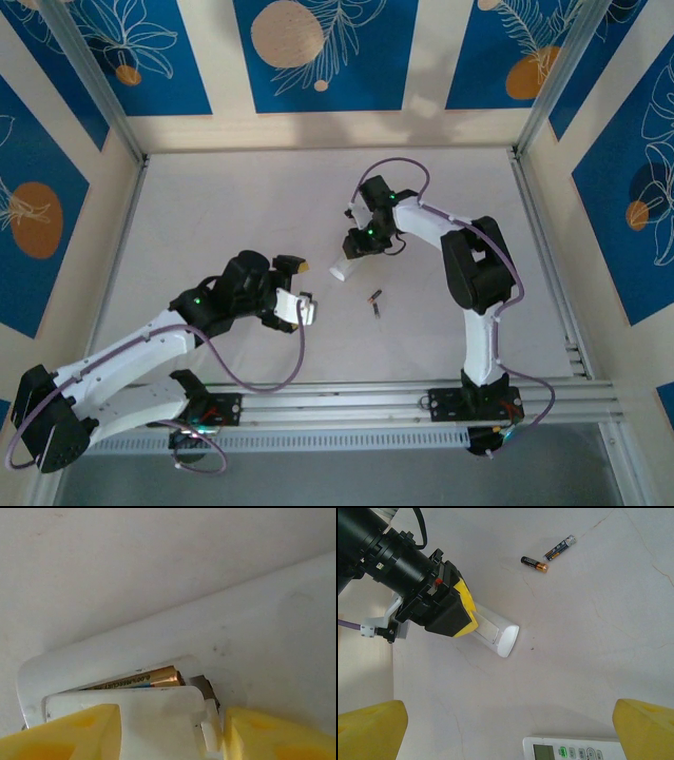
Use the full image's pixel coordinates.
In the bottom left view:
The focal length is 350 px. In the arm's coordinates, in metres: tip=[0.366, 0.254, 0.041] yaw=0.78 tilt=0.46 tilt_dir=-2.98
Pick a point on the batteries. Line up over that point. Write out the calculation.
Batteries: at (143, 678)
Where the gripper would land: (172, 721)
Offset right in the image ≈ -0.011 m
Offset up in the image ≈ 0.007 m
Image right, in the arm's axes = (cos(yaw), sin(yaw)) = (cos(0.78), sin(0.78)) = (0.711, 0.703)
Image up, in the arm's axes = (-sin(yaw), cos(yaw)) = (-0.703, 0.711)
Move = offset right * image right + offset up * image up = -0.011 * (0.711, 0.703) + 0.007 * (-0.703, 0.711) = (-0.013, -0.003) m
Target = tip + move = (0.366, 0.254) + (-0.013, -0.003) = (0.353, 0.251) m
Distance to move = sqrt((-0.013)^2 + (-0.003)^2) = 0.013 m
Already lined up (within 0.02 m)? 0.013 < 0.02, so yes
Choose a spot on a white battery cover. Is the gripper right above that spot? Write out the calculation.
White battery cover: at (152, 724)
Where the gripper would land: (172, 721)
Offset right in the image ≈ -0.006 m
Offset up in the image ≈ -0.003 m
Image right, in the arm's axes = (cos(yaw), sin(yaw)) = (cos(0.78), sin(0.78)) = (0.711, 0.703)
Image up, in the arm's axes = (-sin(yaw), cos(yaw)) = (-0.703, 0.711)
Move = offset right * image right + offset up * image up = -0.006 * (0.711, 0.703) + (-0.003) * (-0.703, 0.711) = (-0.002, -0.006) m
Target = tip + move = (0.366, 0.254) + (-0.002, -0.006) = (0.364, 0.248) m
Distance to move = sqrt((-0.002)^2 + (-0.006)^2) = 0.006 m
Lined up (within 0.02 m)? 0.006 < 0.02, so yes
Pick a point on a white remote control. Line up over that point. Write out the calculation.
White remote control: at (303, 623)
Where the gripper would land: (172, 721)
Offset right in the image ≈ 0.030 m
Offset up in the image ≈ 0.028 m
Image right, in the arm's axes = (cos(yaw), sin(yaw)) = (cos(0.78), sin(0.78)) = (0.711, 0.703)
Image up, in the arm's axes = (-sin(yaw), cos(yaw)) = (-0.703, 0.711)
Move = offset right * image right + offset up * image up = 0.030 * (0.711, 0.703) + 0.028 * (-0.703, 0.711) = (0.002, 0.041) m
Target = tip + move = (0.366, 0.254) + (0.002, 0.041) = (0.368, 0.295) m
Distance to move = sqrt(0.002^2 + 0.041^2) = 0.041 m
Already lined up (within 0.02 m)? 0.041 >= 0.02, so no
